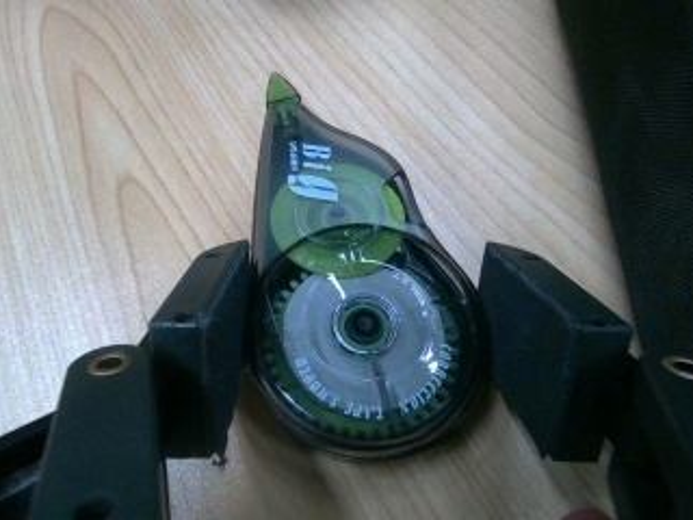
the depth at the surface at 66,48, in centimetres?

Along the camera's viewing axis, the surface at 66,48 is 15.1 cm out.

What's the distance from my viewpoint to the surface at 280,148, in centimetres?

The camera is separated from the surface at 280,148 by 9.9 cm.

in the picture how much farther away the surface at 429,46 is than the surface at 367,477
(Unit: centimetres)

The depth of the surface at 429,46 exceeds that of the surface at 367,477 by 7.1 cm.

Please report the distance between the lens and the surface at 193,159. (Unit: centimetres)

Along the camera's viewing axis, the surface at 193,159 is 13.1 cm out.

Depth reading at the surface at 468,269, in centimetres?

The estimated depth of the surface at 468,269 from the camera is 11.5 cm.

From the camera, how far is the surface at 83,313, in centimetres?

The surface at 83,313 is at a depth of 10.7 cm.

